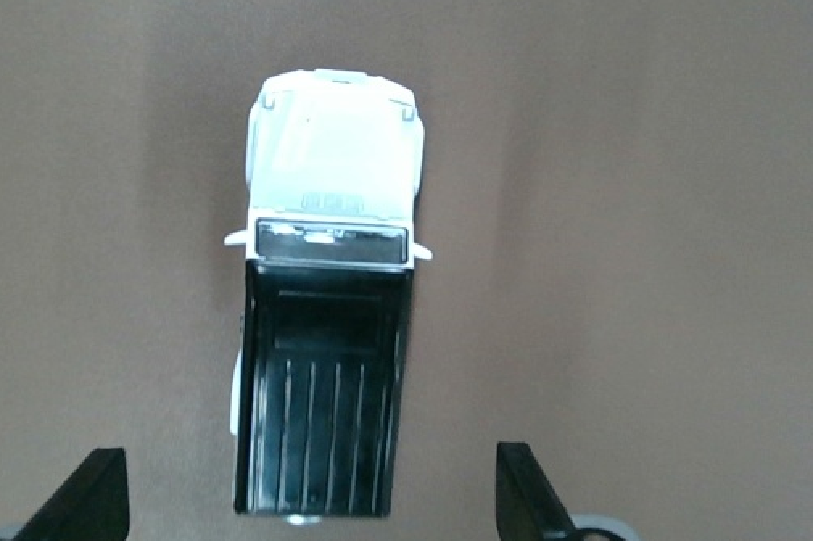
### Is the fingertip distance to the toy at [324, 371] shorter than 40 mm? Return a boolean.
true

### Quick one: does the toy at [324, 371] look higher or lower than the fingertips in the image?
higher

